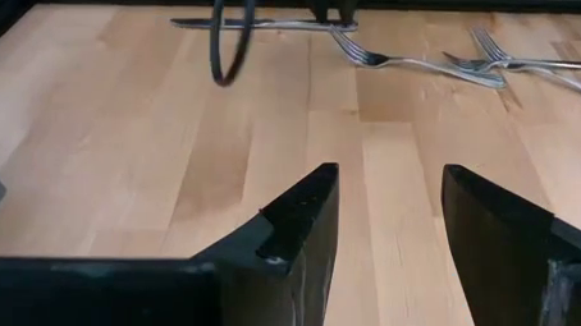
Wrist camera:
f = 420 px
Along the gripper's pointing direction, how far is the fingertip plane from the silverware seen at [366, 58], in m?

0.336 m in the pointing direction.

Is the gripper lined up with the silverware seen at [366, 58] to within 0.02 m?

no

